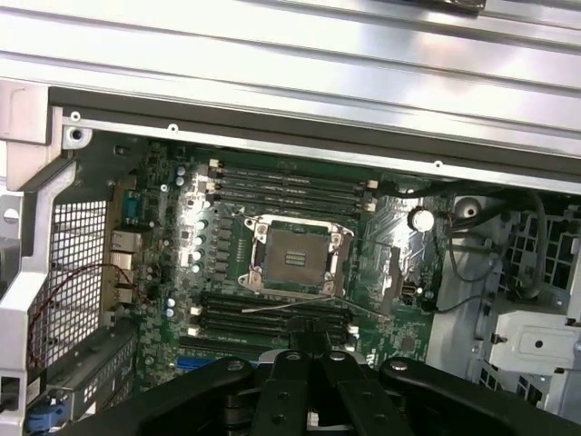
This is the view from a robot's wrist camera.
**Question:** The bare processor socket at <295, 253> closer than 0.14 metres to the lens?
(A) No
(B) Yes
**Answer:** (A)

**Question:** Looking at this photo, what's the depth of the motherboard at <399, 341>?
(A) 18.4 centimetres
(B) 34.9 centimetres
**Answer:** (B)

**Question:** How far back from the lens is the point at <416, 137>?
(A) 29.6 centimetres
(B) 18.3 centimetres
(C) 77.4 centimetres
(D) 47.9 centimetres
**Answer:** (B)

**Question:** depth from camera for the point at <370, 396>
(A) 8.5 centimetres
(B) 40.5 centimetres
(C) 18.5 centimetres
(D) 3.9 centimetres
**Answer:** (A)

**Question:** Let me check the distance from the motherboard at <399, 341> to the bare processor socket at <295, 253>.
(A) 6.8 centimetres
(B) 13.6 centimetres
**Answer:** (B)

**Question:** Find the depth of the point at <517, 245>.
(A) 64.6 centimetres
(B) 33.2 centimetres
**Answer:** (B)

